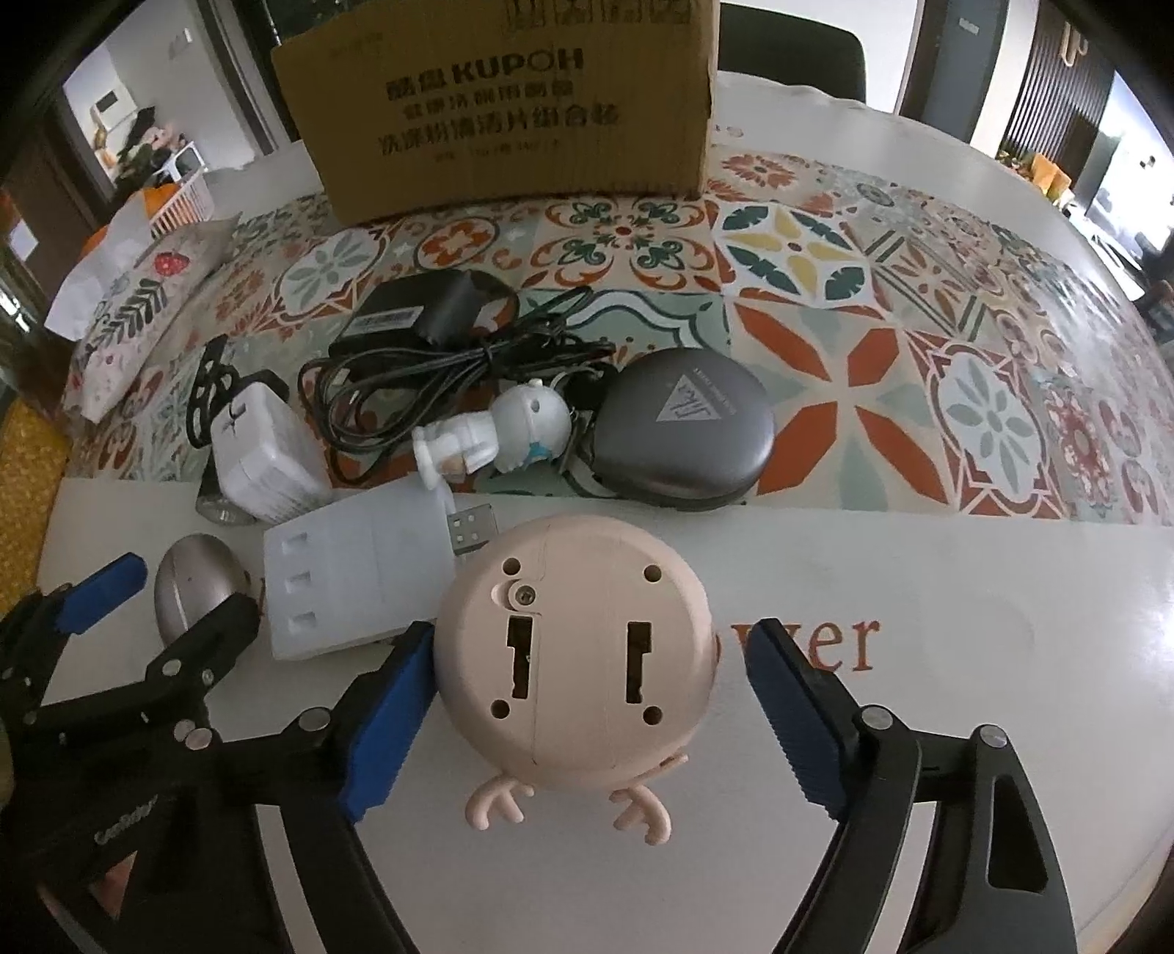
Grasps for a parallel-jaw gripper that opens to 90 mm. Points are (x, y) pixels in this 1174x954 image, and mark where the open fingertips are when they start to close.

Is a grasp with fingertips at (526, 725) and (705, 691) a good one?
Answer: No

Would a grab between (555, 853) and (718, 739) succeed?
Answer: Yes

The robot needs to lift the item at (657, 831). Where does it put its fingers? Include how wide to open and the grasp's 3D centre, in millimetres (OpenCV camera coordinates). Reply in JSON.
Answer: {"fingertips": [[573, 804], [701, 791]], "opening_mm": 36, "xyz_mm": [12, 82, 107]}

